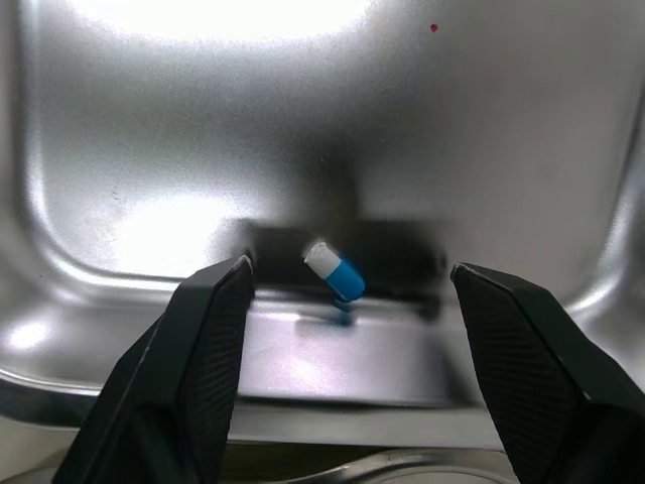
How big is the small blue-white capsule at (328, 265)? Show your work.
True span ≈ 1.8 cm
Edges: (311, 249), (360, 295)
Apparent span = √((360 - 311)² + (295 - 249)²) = 67 px
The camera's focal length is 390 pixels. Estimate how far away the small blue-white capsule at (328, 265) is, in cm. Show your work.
Depth = focal length × true span / apparent span = 390 × 1.8 / 67 = 10.5 cm
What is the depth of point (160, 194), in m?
0.102
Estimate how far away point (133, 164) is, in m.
0.099
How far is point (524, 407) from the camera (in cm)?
7.1
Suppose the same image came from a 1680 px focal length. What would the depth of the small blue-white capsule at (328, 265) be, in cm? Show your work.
Depth = focal length × true span / apparent span = 1680 × 1.8 / 67 = 45.1 cm
